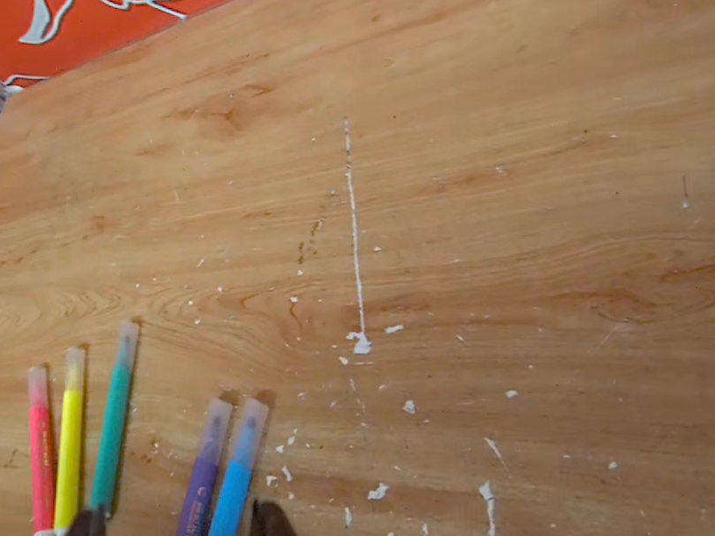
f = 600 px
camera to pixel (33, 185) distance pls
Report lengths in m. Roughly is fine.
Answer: 0.61 m
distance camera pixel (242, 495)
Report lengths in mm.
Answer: 362 mm
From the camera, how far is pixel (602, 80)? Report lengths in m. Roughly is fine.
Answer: 0.40 m
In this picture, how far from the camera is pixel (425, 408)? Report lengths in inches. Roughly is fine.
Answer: 14 in
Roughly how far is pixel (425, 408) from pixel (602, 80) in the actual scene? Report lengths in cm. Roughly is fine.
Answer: 21 cm
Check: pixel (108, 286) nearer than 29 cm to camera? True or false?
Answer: false
